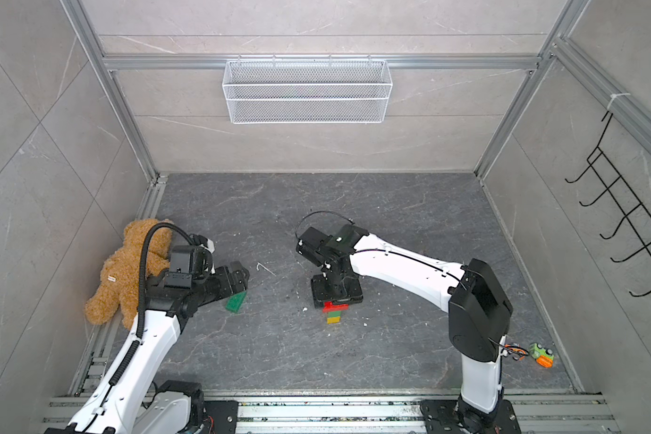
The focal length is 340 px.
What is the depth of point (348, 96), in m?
0.902
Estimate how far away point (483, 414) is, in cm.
63.5
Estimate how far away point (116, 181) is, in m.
1.030
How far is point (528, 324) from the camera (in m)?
0.892
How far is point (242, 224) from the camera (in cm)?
109.9
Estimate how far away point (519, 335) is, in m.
0.875
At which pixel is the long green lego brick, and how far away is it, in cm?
(233, 302), 91.2 cm
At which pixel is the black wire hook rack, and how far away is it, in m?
(639, 252), 0.663 m
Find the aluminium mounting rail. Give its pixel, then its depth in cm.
(547, 419), 76.4 cm
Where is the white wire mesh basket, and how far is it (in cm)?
(268, 95), 90.2 cm
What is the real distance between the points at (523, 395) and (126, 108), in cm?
129.7
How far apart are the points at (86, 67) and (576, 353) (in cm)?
147.2
